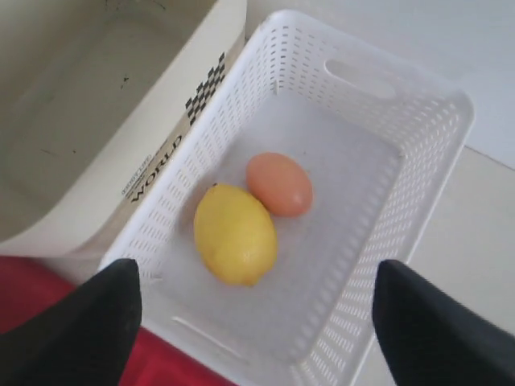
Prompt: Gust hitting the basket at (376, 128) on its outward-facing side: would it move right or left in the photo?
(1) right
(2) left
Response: 2

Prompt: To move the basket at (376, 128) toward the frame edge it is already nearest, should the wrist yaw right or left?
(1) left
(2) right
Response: 1

